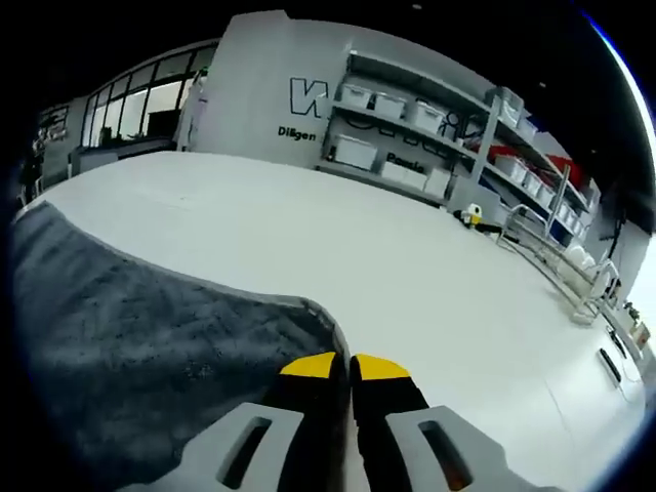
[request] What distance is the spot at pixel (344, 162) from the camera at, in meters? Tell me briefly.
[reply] In camera coordinates, the spot at pixel (344, 162) has a depth of 1.967 meters.
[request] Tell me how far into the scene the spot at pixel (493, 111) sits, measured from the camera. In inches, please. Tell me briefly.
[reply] The spot at pixel (493, 111) lies at roughly 52.8 inches from the camera.
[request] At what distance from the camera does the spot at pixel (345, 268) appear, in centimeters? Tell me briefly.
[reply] The spot at pixel (345, 268) is at a depth of 22.5 centimeters.
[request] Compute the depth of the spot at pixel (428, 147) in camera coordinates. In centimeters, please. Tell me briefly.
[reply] Seen from the camera, the spot at pixel (428, 147) lies at a depth of 215.9 centimeters.
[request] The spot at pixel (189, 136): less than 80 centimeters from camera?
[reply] no
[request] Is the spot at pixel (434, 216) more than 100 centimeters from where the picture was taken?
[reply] no
